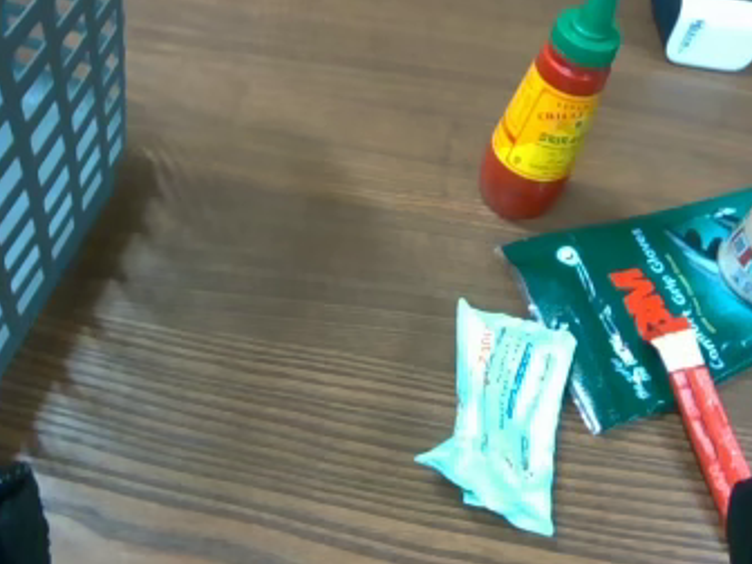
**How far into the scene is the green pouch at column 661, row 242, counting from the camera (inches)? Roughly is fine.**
21 in

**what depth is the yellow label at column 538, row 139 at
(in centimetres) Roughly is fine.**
47 cm

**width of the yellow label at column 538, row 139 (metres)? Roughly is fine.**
0.05 m

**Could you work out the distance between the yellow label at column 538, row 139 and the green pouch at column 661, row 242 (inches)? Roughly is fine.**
5 in

